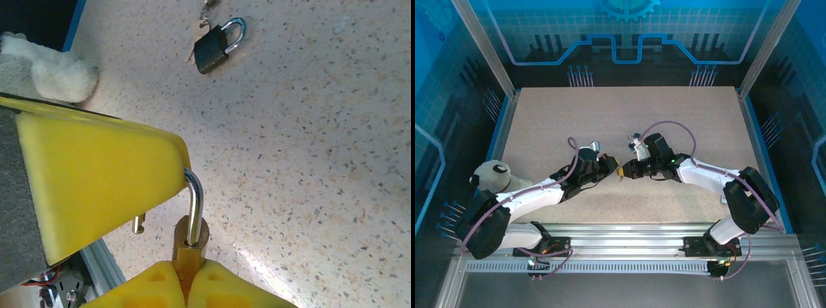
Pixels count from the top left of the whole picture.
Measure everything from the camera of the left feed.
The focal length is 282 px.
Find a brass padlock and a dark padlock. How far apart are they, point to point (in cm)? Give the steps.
Brass padlock: at (189, 245), depth ≈ 8.8 cm
Dark padlock: at (211, 52), depth ≈ 23.5 cm
Difference across the image ≈ 12.7 cm
Depth difference = 23.5 - 8.8 = 14.7 cm
Straight-line distance = √(difference across the image² + depth difference²) = √(12.7² + 14.7²) = 19.4 cm
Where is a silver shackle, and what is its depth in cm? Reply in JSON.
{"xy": [196, 200], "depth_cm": 8.5}
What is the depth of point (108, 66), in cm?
39.3
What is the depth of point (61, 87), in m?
0.388
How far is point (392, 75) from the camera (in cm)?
15.1
